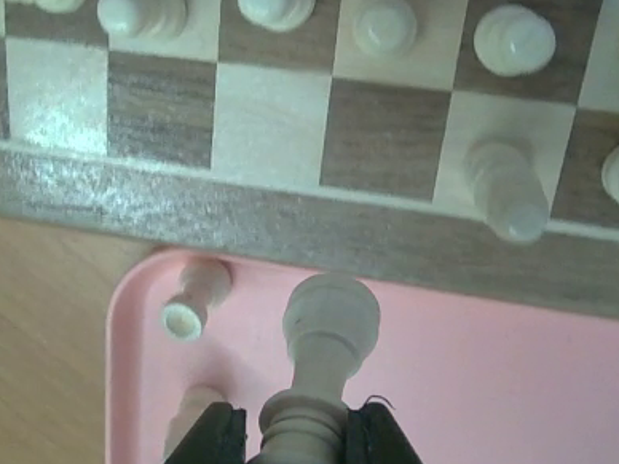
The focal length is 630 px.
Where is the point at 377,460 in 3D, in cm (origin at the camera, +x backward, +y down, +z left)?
(-7.3, 2.6, -0.8)

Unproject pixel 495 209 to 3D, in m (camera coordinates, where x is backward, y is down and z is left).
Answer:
(-0.131, -0.005, -0.039)

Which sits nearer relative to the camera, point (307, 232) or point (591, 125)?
point (591, 125)

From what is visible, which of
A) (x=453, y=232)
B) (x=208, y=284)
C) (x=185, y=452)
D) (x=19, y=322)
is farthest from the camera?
(x=19, y=322)

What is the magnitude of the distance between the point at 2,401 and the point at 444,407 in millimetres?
171

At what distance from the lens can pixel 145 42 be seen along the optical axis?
6.47 inches

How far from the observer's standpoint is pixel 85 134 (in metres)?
0.176

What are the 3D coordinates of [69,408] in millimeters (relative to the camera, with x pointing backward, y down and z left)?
(-242, 69, 94)

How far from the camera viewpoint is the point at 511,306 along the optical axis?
0.650 feet

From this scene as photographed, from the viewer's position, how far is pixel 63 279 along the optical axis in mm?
222

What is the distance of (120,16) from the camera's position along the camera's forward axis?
5.34 inches

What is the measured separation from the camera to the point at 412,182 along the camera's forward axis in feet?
0.549

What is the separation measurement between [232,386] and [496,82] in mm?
137

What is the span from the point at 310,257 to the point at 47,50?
93 mm

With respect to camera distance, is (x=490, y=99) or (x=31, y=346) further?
(x=31, y=346)

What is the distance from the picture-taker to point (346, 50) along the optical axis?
6.22 inches

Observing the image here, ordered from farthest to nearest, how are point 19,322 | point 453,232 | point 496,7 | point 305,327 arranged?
point 19,322
point 453,232
point 496,7
point 305,327

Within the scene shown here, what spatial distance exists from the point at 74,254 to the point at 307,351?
13.8 cm

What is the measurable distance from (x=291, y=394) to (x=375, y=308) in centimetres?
3.0

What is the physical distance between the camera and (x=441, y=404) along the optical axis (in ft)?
0.702

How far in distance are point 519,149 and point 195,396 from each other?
13.8 cm

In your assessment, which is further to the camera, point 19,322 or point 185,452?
point 19,322

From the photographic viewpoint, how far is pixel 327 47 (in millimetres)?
158
